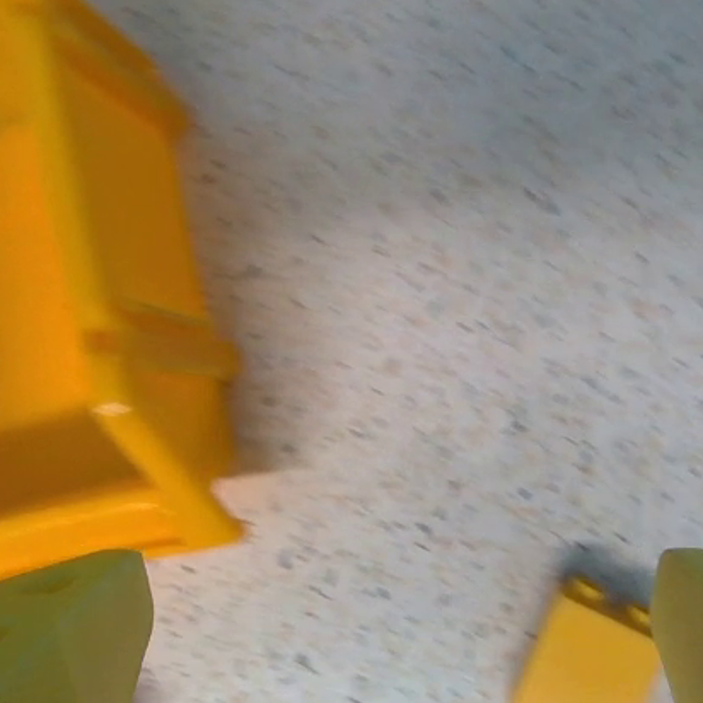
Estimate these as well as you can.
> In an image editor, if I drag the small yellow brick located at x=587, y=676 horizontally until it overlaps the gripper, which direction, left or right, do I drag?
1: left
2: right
1: left
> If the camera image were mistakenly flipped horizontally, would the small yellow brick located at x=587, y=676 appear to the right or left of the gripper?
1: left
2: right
1: left
